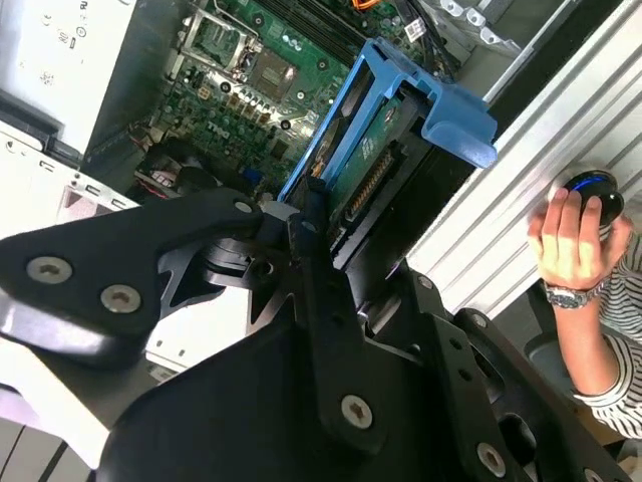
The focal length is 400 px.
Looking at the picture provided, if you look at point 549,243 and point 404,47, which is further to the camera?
point 549,243

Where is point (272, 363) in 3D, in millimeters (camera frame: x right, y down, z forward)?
(-9, 23, 74)

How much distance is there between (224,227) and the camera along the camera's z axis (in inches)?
4.01

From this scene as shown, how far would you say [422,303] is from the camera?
115 mm

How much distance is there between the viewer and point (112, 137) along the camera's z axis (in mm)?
360

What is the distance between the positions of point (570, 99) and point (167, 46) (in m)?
0.427

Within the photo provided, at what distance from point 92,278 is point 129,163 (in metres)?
0.332

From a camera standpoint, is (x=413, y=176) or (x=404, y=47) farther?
(x=404, y=47)

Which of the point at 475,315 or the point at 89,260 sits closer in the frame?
the point at 89,260

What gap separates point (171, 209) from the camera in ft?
0.312

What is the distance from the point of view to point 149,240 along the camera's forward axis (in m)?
0.083

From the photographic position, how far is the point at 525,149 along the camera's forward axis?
0.467 metres

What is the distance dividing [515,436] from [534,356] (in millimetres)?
723

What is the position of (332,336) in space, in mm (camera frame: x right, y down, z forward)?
(3, 19, 77)

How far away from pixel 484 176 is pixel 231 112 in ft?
1.015

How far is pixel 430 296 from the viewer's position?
0.397ft

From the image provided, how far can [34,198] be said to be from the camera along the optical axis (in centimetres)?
52.5

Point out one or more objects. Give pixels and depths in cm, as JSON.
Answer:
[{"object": "disk", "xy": [396, 132], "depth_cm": 11.4}]
